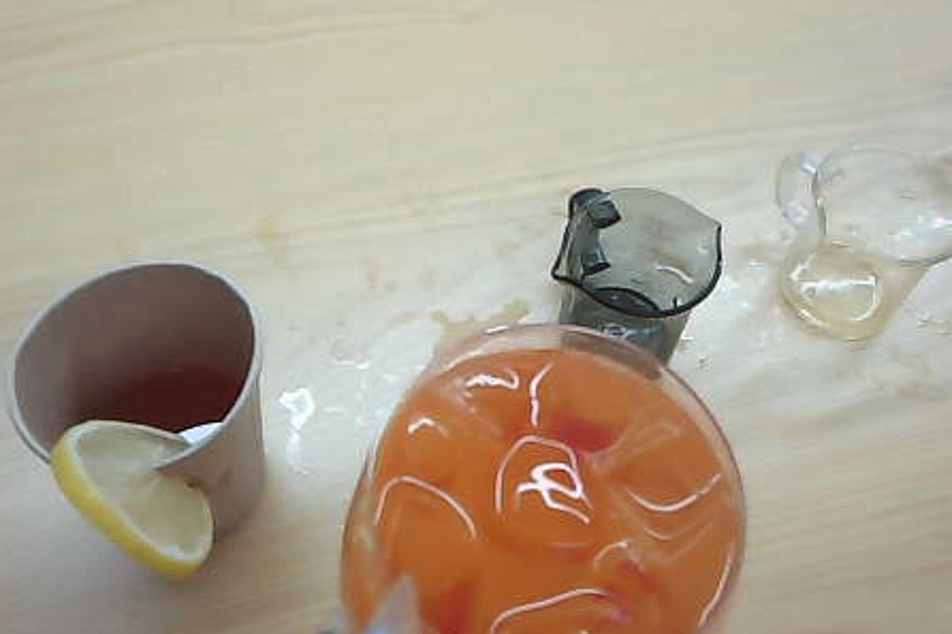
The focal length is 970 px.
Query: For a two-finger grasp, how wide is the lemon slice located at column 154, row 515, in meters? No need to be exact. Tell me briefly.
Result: In reality, the lemon slice located at column 154, row 515 is 0.05 m wide.
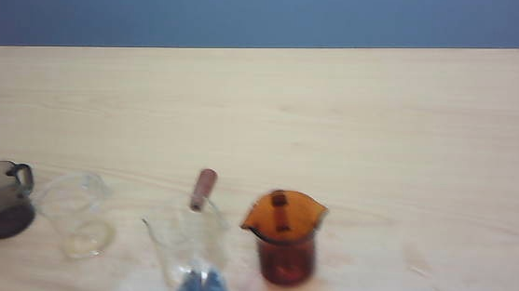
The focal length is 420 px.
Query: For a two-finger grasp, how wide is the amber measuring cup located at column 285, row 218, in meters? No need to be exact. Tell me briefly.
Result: In reality, the amber measuring cup located at column 285, row 218 is 0.06 m wide.
